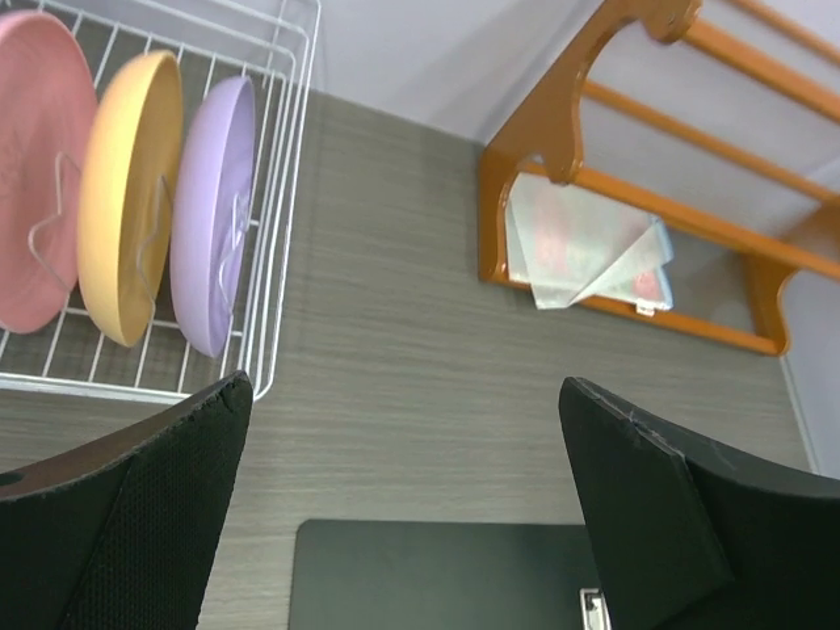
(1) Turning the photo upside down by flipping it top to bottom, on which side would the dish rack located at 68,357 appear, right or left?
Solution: left
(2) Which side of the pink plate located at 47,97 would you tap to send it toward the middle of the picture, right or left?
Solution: left
